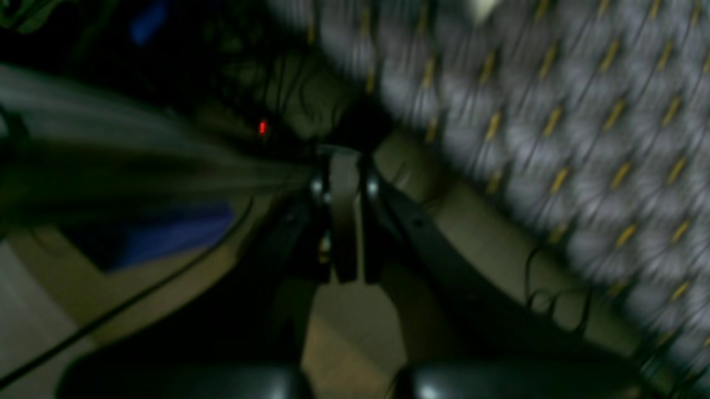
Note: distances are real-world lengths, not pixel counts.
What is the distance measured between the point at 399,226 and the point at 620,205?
0.402 ft

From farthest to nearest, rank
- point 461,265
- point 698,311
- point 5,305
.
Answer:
point 5,305
point 698,311
point 461,265

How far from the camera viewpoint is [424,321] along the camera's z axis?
0.068 meters

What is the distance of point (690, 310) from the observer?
0.137 m

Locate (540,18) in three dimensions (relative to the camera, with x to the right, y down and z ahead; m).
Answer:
(0.083, -0.082, 0.136)

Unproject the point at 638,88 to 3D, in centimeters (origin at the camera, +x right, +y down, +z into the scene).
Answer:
(12.7, -5.0, 13.5)

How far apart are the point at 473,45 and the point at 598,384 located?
141mm

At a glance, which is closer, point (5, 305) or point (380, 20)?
point (380, 20)

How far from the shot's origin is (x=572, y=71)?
0.136 metres

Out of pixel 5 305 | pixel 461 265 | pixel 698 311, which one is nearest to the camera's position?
pixel 461 265

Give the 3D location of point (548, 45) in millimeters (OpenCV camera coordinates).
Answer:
(87, -70, 136)

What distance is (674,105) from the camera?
0.134 metres

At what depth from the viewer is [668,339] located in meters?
0.143

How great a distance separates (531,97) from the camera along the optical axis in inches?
5.42

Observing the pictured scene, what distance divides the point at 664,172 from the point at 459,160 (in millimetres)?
91

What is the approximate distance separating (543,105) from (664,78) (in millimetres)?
54

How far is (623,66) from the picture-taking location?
0.134 meters

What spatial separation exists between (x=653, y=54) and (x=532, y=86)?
0.178 ft

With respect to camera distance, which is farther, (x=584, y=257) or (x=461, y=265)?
(x=584, y=257)

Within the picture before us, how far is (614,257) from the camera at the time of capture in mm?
139

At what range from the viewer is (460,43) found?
0.459 feet

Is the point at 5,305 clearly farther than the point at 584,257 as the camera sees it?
Yes

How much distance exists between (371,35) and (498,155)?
8.2cm
